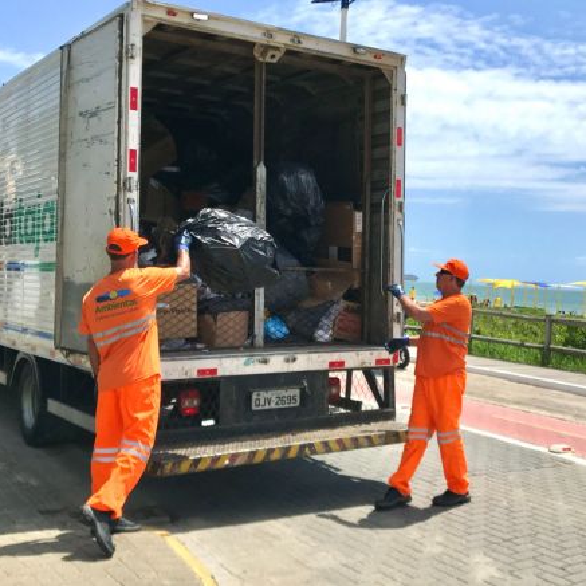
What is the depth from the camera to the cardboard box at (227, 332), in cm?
630.9
